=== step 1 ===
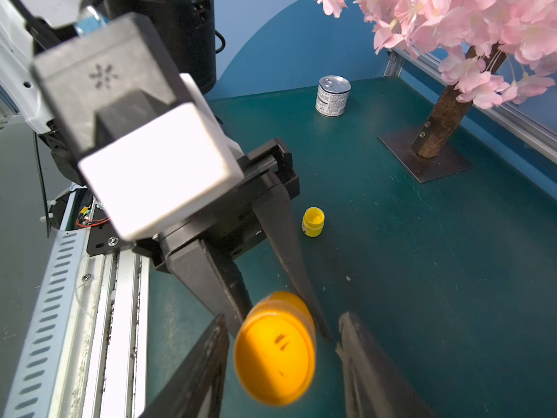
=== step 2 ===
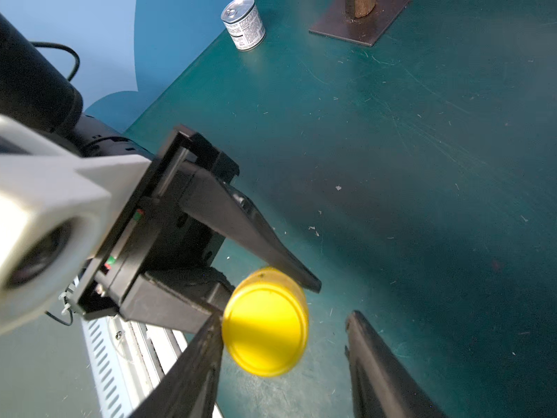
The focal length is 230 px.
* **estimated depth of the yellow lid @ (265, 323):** 88 mm
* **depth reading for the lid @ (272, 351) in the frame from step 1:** 92 mm
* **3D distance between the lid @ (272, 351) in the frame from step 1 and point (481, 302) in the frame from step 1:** 382 mm
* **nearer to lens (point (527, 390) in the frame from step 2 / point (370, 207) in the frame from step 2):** point (527, 390) in the frame from step 2
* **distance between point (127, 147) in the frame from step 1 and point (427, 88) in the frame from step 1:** 833 mm
